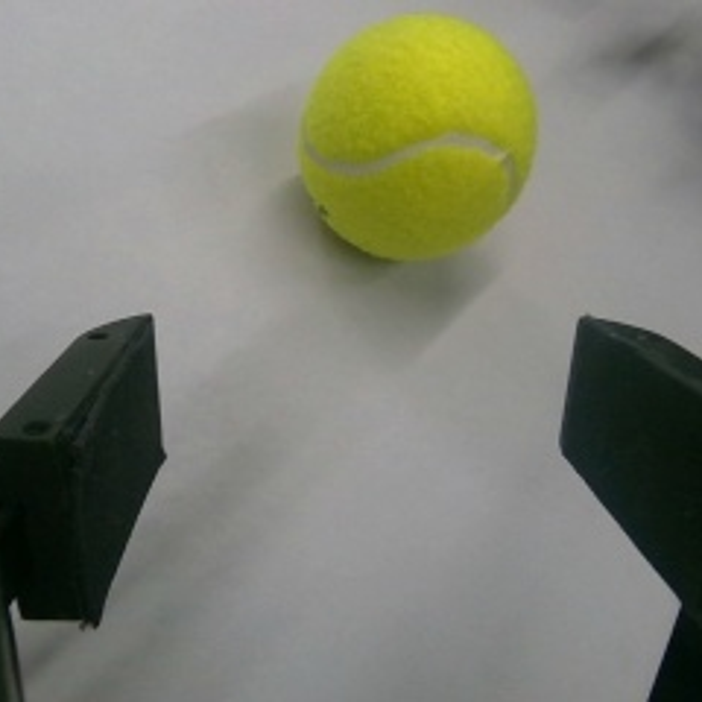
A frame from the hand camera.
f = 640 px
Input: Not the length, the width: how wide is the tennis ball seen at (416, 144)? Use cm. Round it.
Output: 6 centimetres
